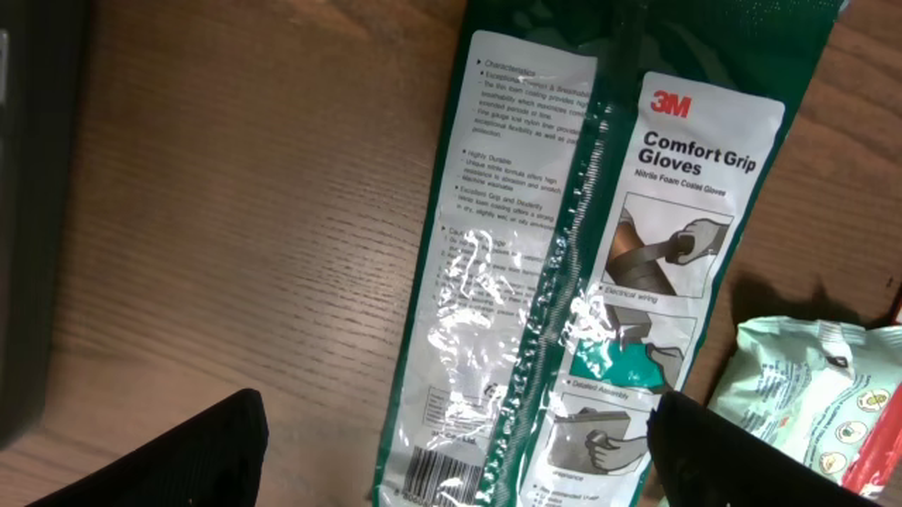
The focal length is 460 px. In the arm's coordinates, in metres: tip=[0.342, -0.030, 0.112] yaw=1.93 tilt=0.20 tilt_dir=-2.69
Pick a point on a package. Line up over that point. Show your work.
Package: at (625, 100)
Going straight down, the gripper lands at: (457, 268)
Gap right in the picture ≈ 0.064 m
Gap up in the picture ≈ 0.070 m
Picture right, in the arm's axes = (cos(yaw), sin(yaw)) = (cos(1.93), sin(1.93)) = (-0.352, 0.936)
Picture up, in the arm's axes = (-sin(yaw), cos(yaw)) = (-0.936, -0.352)
Move = gap right · picture right + gap up · picture up = 0.064 · (-0.352, 0.936) + 0.070 · (-0.936, -0.352) = (-0.088, 0.035) m
Goal = tip + move = (0.342, -0.030) + (-0.088, 0.035) = (0.254, 0.005) m
Length of the move = √((-0.088)² + 0.035²) = 0.095 m
Lined up before the move (within 0.02 m)? 0.095 ≥ 0.02, so no
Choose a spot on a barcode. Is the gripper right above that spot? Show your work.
Barcode: at (443, 479)
Going straight down, the gripper lands at: (457, 268)
Gap right in the picture ≈ -0.006 m
Gap up in the picture ≈ -0.111 m
Picture right, in the arm's axes = (cos(yaw), sin(yaw)) = (cos(1.93), sin(1.93)) = (-0.352, 0.936)
Picture up, in the arm's axes = (-sin(yaw), cos(yaw)) = (-0.936, -0.352)
Move = gap right · picture right + gap up · picture up = -0.006 · (-0.352, 0.936) + (-0.111) · (-0.936, -0.352) = (0.106, 0.033) m
Goal = tip + move = (0.342, -0.030) + (0.106, 0.033) = (0.448, 0.003) m
Length of the move = √(0.106² + 0.033²) = 0.111 m
Lined up (within 0.02 m)? 0.111 ≥ 0.02, so no
